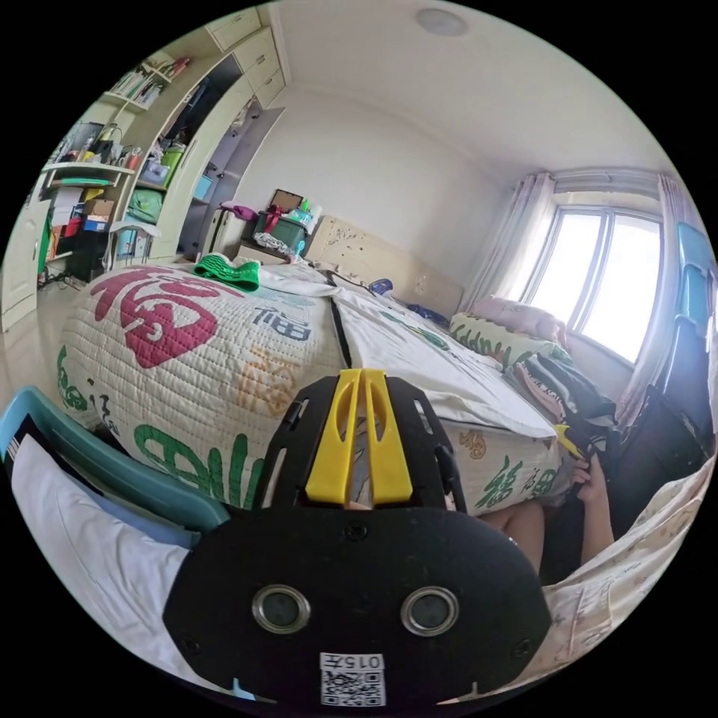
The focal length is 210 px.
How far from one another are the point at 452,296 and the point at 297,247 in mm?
2788

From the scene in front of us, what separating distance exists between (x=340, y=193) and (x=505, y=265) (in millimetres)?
2806

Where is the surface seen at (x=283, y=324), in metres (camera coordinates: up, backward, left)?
(0.085, -0.401, 0.162)

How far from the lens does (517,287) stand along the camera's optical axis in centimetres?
260.5

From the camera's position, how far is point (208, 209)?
2.132 m

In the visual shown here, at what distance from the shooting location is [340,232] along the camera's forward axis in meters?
2.861

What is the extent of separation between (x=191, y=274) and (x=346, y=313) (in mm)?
440

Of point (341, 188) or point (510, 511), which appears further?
point (341, 188)

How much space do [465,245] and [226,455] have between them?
4.272 meters

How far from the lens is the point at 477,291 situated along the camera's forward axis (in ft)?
10.170

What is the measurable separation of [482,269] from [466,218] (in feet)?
3.334

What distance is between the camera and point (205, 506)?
0.992ft

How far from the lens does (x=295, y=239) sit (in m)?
2.453

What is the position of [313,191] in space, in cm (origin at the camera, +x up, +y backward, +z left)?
(271.1, -254.2, 77.4)

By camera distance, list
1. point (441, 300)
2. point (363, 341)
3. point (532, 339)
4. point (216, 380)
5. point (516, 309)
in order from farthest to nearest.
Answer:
1. point (441, 300)
2. point (516, 309)
3. point (532, 339)
4. point (363, 341)
5. point (216, 380)

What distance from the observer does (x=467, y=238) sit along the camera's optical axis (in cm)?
313.0

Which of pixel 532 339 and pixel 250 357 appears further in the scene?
pixel 532 339

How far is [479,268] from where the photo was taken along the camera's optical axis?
3.128m

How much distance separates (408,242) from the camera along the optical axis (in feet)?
10.242

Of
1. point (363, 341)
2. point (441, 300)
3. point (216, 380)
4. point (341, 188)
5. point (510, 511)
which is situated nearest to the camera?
point (216, 380)

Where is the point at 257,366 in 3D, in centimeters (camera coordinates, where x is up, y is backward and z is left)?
(0.1, -30.3, 16.5)

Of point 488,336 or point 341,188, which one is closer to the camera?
point 488,336

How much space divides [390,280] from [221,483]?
348.2cm
